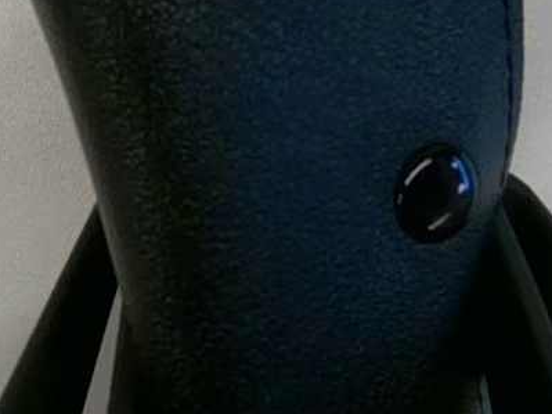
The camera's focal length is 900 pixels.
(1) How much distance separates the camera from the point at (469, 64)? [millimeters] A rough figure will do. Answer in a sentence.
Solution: The distance from the camera to the point at (469, 64) comes out to 86mm.
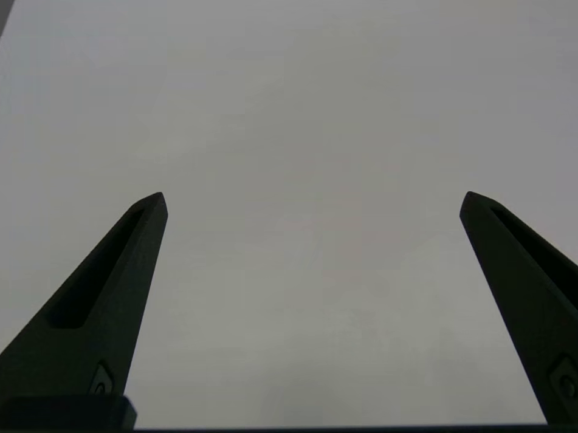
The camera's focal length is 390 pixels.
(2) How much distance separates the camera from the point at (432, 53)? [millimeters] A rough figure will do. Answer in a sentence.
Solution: The distance from the camera to the point at (432, 53) comes out to 319mm.
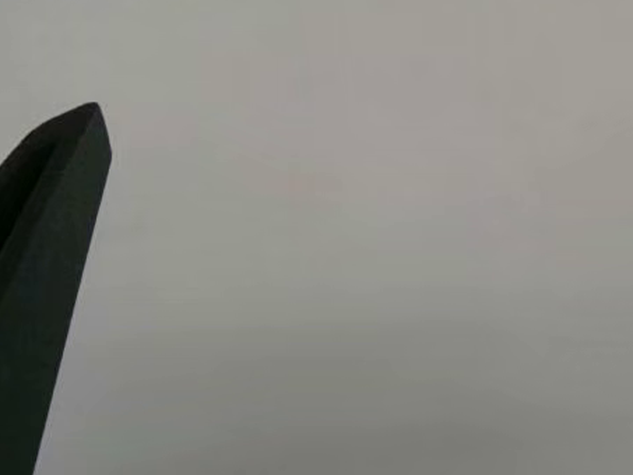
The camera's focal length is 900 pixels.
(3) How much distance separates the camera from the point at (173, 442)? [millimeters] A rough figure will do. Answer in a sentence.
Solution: The distance from the camera to the point at (173, 442) comes out to 340mm.
